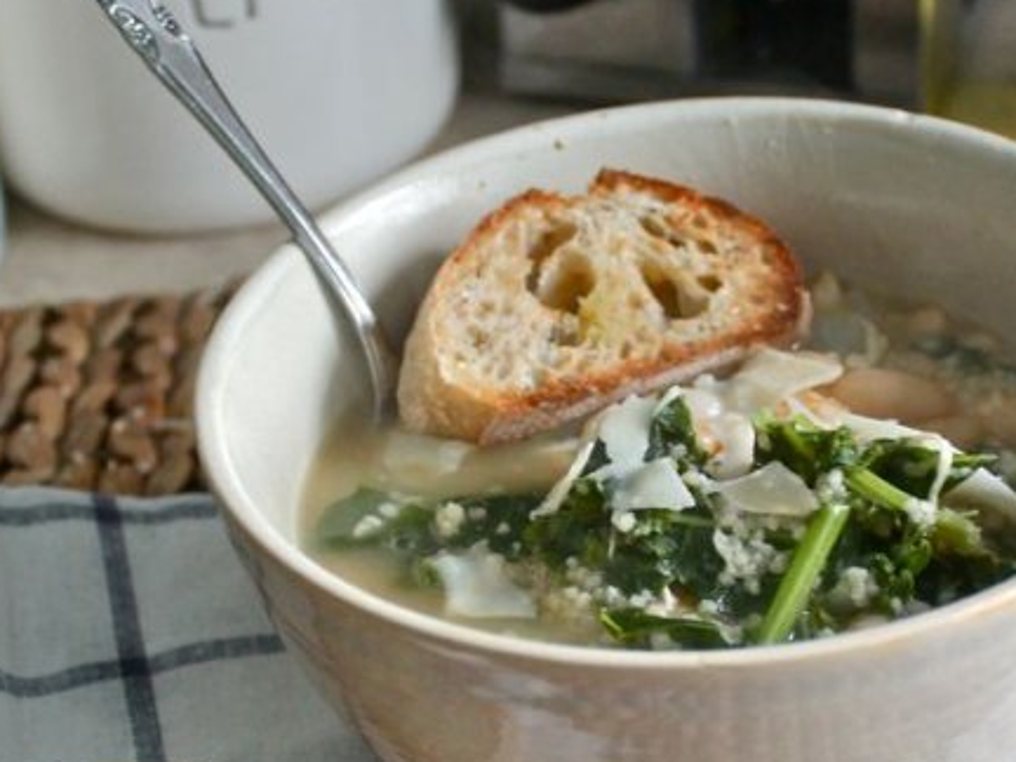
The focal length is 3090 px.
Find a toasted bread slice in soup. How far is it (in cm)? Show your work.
Pixel: (591, 306)
Edge pixels: (403, 368), (784, 245)
Span in the image = sqrt((784 - 403)**2 + (368 - 245)**2) = 400 px
True span ~ 7.3 cm
Distance from the camera = focal length * true span / span in the image = 3090 * 7.3 / 400 = 56.4 cm
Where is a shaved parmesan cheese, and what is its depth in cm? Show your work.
Pixel: (777, 379)
Edge pixels: (723, 393), (838, 363)
Span in the image = sqrt((838 - 723)**2 + (393 - 363)**2) = 119 px
True span ~ 2.1 cm
Distance from the camera = focal length * true span / span in the image = 3090 * 2.1 / 119 = 54.5 cm
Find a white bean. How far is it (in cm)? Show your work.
Pixel: (892, 396)
Edge pixels: (824, 389), (956, 403)
Span in the image = sqrt((956 - 824)**2 + (403 - 389)**2) = 133 px
True span ~ 2.4 cm
Distance from the camera = focal length * true span / span in the image = 3090 * 2.4 / 133 = 55.8 cm
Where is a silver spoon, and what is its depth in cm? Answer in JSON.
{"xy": [177, 67], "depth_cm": 55.7}
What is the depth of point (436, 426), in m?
0.550
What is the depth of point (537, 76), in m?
0.782
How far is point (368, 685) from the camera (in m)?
0.478
